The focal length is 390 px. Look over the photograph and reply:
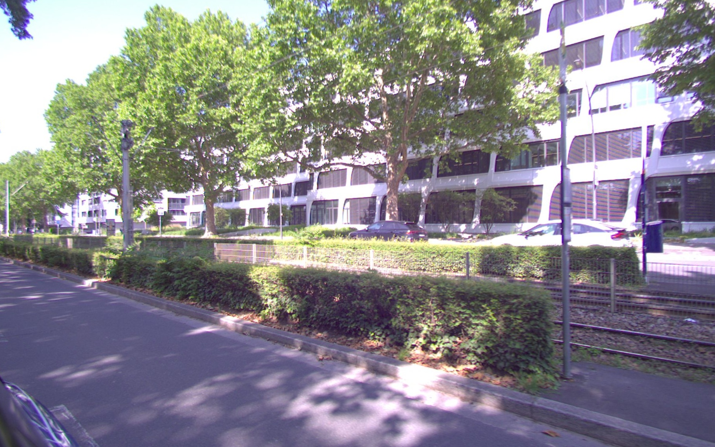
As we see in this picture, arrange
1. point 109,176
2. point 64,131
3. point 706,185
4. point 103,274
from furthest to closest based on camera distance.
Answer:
point 109,176 → point 64,131 → point 706,185 → point 103,274

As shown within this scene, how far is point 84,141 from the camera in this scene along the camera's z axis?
169 feet

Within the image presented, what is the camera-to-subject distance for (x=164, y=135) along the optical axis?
4078 cm

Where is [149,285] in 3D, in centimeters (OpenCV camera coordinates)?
(-491, 141, 923)

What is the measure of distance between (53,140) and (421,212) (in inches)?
2095

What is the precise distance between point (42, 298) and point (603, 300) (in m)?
12.3

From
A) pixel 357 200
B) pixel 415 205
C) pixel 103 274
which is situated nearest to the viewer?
pixel 103 274

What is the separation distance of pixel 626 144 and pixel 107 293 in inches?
1282

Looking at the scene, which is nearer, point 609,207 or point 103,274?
point 103,274

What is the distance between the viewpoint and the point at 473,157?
36.3 meters

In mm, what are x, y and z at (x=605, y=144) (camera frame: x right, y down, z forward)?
(18482, -5706, 29440)

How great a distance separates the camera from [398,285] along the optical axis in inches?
404

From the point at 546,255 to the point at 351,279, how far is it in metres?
5.20

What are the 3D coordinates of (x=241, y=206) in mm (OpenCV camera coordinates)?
(-21264, -3018, 71959)

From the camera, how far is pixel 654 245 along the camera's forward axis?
10.9 meters

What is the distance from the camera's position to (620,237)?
37.5 ft

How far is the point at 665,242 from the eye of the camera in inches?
347

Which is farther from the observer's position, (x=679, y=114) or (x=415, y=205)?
(x=415, y=205)

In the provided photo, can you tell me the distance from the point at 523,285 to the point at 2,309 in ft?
36.1

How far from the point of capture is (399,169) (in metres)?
29.2

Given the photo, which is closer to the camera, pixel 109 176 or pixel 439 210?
pixel 439 210

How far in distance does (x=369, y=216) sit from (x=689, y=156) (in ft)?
91.3

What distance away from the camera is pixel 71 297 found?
9.19 m
